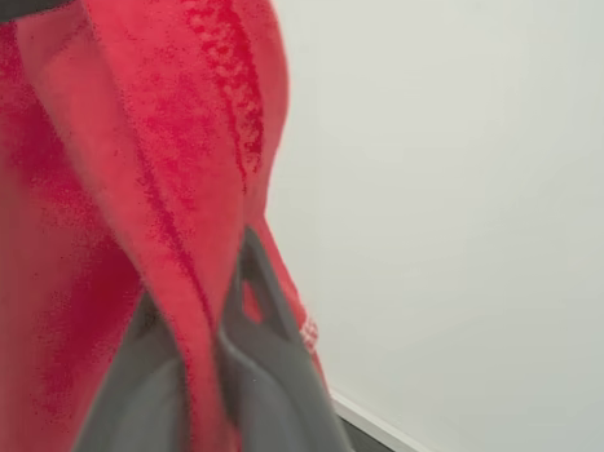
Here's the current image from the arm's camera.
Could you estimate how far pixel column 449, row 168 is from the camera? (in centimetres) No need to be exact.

75 centimetres

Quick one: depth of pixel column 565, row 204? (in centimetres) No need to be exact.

67 centimetres

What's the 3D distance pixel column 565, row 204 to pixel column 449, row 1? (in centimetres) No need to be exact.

25 centimetres

